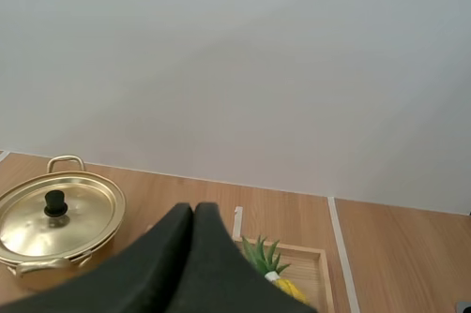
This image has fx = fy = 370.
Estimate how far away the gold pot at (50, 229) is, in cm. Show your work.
Physical span ≈ 16.3 cm
Edges: (3, 264), (112, 183)
Span in pixels = √((112 − 3)² + (264 − 183)²) = 136 px
Distance = focal length × physical span / span in pixels = 370 × 16.3 / 136 = 44.3 cm
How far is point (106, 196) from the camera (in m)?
0.507
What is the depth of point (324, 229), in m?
0.589
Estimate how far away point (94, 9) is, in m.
0.536
